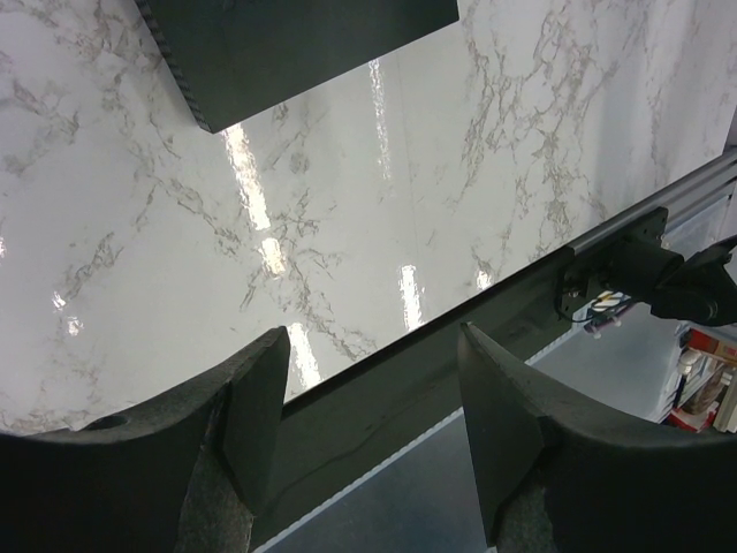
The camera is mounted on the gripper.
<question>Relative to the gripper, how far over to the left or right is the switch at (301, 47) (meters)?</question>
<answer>0.034 to the left</answer>
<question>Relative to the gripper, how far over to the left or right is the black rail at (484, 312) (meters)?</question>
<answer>0.105 to the right</answer>
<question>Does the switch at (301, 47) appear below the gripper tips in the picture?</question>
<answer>no</answer>
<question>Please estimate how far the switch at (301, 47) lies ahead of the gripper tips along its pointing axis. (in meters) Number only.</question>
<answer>0.141</answer>
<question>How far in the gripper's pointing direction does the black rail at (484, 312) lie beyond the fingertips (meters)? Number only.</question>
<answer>0.167</answer>
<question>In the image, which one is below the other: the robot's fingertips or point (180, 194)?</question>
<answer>the robot's fingertips</answer>
